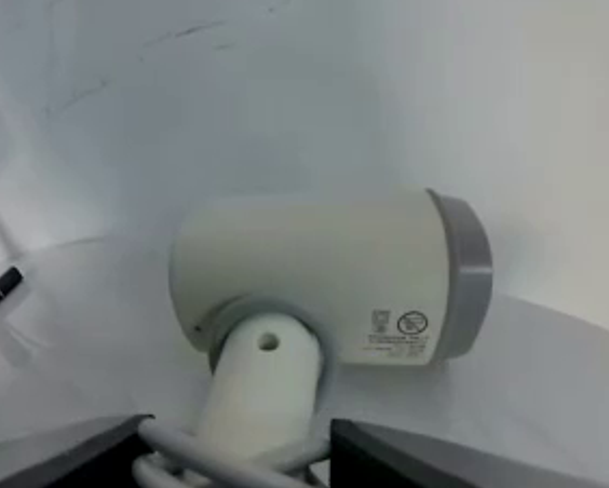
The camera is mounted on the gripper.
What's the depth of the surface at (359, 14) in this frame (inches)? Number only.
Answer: 10.1
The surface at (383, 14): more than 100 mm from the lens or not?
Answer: Yes.
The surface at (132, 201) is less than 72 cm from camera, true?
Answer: Yes.
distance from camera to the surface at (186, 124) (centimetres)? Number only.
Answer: 30.4
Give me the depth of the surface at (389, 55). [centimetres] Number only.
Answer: 27.6
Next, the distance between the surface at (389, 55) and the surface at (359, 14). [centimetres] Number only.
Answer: 4.5
